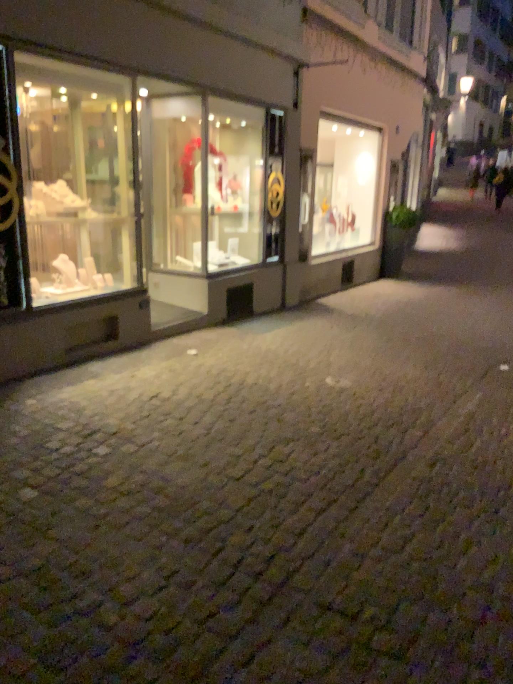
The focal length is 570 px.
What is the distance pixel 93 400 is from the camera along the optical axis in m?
3.80

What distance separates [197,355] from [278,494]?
91.1 inches

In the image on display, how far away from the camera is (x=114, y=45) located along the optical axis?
4633mm

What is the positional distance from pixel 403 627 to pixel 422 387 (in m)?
2.99

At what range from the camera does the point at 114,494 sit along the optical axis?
267cm

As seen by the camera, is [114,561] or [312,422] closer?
[114,561]

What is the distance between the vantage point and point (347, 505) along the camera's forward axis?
9.14 feet

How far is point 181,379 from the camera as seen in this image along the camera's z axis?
4359mm

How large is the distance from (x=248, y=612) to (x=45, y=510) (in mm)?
1042

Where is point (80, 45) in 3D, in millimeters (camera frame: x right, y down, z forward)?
(-1319, -2175, 4305)

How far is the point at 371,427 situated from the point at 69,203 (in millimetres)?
3026

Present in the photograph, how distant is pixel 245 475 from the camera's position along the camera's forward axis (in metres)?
2.98

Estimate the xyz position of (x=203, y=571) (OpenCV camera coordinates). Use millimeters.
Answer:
(-201, 910, 2195)

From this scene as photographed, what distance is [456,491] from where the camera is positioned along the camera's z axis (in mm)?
2941

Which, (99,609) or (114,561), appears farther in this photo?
(114,561)

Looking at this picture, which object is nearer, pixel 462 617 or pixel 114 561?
pixel 462 617

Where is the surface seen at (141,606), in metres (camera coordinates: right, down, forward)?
(-0.39, 0.94, 1.98)

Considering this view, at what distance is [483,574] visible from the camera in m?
2.25

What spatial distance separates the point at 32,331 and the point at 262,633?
306 centimetres

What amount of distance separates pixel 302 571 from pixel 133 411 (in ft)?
5.84

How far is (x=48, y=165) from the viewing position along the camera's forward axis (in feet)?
14.8

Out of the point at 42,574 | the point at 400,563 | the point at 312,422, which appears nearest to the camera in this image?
the point at 42,574

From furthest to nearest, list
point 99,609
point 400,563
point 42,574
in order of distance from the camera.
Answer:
point 400,563
point 42,574
point 99,609
